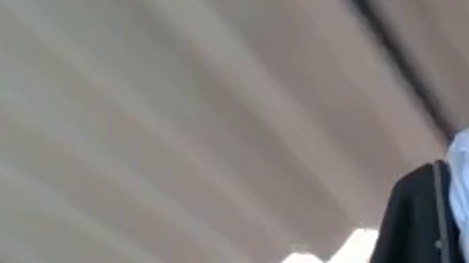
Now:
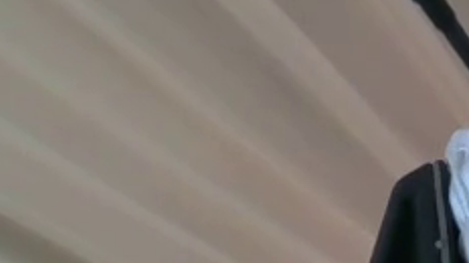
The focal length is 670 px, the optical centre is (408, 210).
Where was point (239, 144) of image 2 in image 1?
[128, 110]
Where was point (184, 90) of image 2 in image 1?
[62, 41]
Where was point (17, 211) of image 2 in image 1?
out of view
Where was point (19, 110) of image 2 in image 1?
out of view
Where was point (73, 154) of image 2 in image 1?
out of view
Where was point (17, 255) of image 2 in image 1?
out of view
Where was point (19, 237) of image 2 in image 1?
out of view
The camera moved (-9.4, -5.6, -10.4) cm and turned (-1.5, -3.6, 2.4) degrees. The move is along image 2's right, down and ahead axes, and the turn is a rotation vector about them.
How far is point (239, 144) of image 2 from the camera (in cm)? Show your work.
Same point in image 1: (128, 110)
Lens distortion: small
With the camera's turn undone = (128, 110) rotated by (1.5, 3.6, -2.4) degrees = (171, 105)
Parallax in x = 171 - 239 = -68 px
Pixels from centre = 171 - 408 = -237 px
Depth = (focal length * move right - pixels from centre * move ahead) / parallax = (670 * (-9.4) - (-237) * (-10.4)) / (-68) = (-6298 - 2464.8) / (-68) = -8762.8 / (-68) = 128.9 cm
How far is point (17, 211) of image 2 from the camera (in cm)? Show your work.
Same point in image 1: out of view, so can't triangulate
Depth by eye ≈ 142.7 cm
